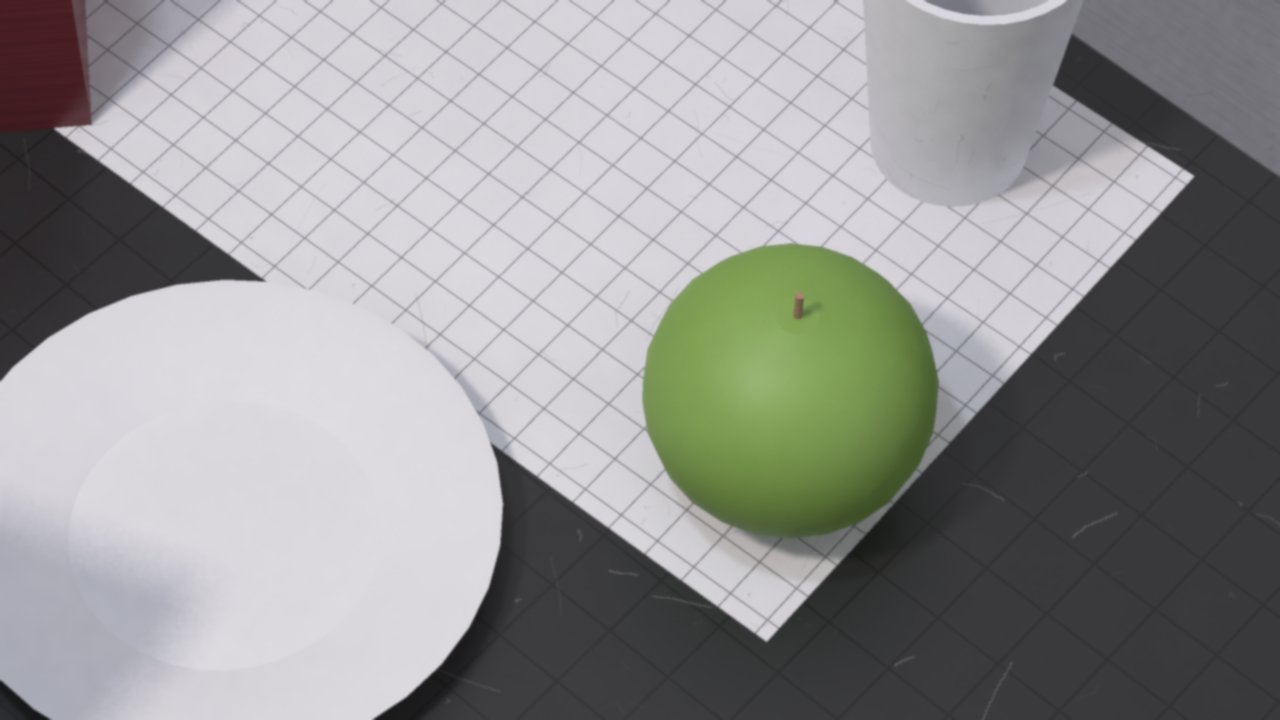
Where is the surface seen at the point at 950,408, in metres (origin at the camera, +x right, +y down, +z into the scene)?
(0.091, 0.014, 1.161)

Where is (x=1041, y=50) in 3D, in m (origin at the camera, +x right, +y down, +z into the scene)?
(0.115, -0.089, 1.131)

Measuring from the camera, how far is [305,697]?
1091 mm

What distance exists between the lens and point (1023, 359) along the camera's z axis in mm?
1171

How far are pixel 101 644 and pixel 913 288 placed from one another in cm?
26.6

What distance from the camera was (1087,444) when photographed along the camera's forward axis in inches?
45.51

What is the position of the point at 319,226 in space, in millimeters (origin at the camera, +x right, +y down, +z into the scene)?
(-97, -40, 1191)

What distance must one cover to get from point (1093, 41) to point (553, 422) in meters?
1.053

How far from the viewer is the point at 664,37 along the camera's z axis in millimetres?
1233

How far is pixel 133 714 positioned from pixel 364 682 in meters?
0.064

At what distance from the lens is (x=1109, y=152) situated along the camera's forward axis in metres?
1.213

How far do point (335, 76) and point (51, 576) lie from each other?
7.75 inches

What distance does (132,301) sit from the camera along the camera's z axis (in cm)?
115.7

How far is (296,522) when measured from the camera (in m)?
1.130

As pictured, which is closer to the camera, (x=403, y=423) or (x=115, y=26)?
(x=403, y=423)

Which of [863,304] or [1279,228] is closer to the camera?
[863,304]

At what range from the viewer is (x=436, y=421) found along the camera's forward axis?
1.139m

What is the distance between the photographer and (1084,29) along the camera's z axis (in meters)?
2.158

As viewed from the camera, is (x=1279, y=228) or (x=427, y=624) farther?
(x=1279, y=228)

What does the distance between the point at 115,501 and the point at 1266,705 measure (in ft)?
1.090

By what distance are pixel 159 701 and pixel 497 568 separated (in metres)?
0.106
